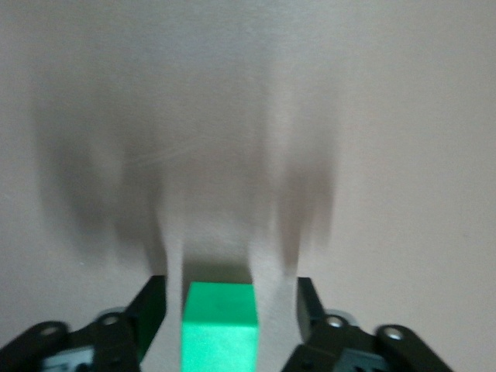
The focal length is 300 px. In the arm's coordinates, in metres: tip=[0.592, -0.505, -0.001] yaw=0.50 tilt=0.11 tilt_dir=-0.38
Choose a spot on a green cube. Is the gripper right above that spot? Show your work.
Green cube: pixel (219, 325)
Where the gripper would land: (231, 302)
Offset right in the image ≈ -0.006 m
Offset up in the image ≈ 0.009 m (measured parallel to the ground, though from here the point appears below the landing spot)
Image right, in the arm's axes = (cos(yaw), sin(yaw)) = (cos(0.50), sin(0.50)) = (0.878, 0.479)
Image up, in the arm's axes = (-sin(yaw), cos(yaw)) = (-0.479, 0.878)
Move = offset right · image right + offset up · image up = -0.006 · (0.878, 0.479) + 0.009 · (-0.479, 0.878) = (-0.010, 0.005) m
Goal = tip + move = (0.592, -0.505) + (-0.010, 0.005) = (0.582, -0.500) m
Length of the move = √((-0.010)² + 0.005²) = 0.011 m
Lined up (within 0.02 m)? 0.011 < 0.02, so yes
